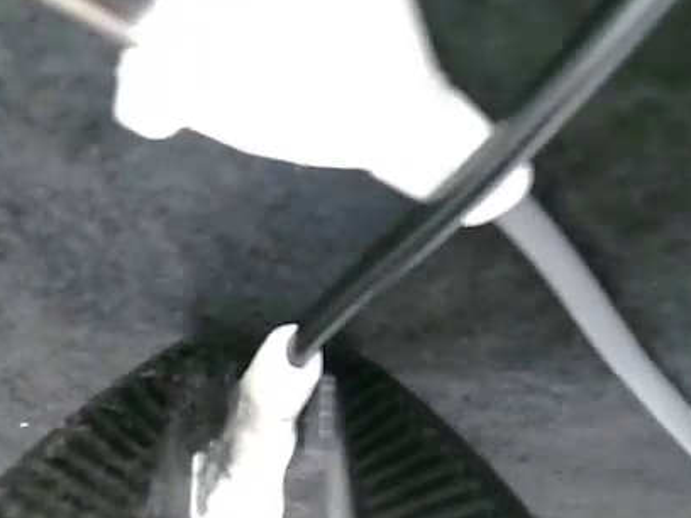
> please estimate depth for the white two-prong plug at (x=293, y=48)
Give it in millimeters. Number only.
70
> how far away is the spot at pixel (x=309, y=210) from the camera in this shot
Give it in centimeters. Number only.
9.5
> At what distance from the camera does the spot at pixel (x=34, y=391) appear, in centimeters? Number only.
13.5
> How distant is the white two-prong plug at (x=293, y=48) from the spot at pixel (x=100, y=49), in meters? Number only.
0.021
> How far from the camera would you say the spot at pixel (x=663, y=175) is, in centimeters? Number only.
8.9
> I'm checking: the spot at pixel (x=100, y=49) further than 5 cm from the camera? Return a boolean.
True
